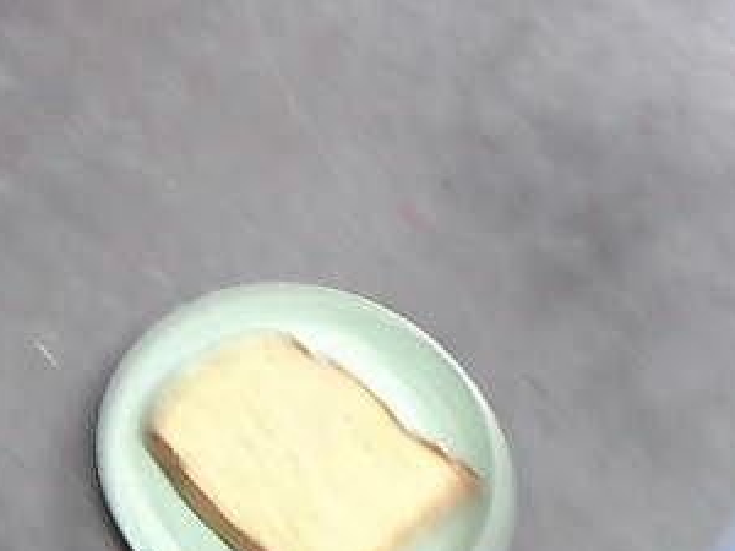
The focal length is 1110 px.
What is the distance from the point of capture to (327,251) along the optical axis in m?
0.66

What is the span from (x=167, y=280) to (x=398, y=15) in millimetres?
290

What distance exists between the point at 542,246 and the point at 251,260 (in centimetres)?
18.0

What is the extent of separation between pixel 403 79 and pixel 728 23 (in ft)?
0.87

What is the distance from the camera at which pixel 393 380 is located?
601 millimetres

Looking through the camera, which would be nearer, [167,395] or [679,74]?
[167,395]

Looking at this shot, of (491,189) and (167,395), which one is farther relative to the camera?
(491,189)

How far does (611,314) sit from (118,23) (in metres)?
0.37

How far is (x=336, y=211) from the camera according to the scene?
67.8cm

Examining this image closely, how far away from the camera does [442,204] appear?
0.70 m

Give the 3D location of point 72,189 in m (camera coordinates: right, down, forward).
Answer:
(-0.173, -0.050, 0.653)

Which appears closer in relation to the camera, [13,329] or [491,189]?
[13,329]

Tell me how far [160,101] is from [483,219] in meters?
0.22

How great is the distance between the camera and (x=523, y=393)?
61.7cm

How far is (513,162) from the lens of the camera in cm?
73.1

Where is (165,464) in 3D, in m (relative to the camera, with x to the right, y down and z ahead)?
(-0.100, 0.093, 0.539)

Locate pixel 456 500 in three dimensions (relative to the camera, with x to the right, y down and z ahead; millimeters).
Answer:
(45, 113, 553)

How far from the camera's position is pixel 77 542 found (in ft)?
1.68

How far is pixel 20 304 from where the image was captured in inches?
23.45

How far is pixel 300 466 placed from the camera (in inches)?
21.28

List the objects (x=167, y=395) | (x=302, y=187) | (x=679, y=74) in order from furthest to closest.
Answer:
1. (x=679, y=74)
2. (x=302, y=187)
3. (x=167, y=395)

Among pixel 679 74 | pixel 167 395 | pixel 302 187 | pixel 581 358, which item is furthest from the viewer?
pixel 679 74

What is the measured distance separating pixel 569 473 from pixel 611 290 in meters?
0.14
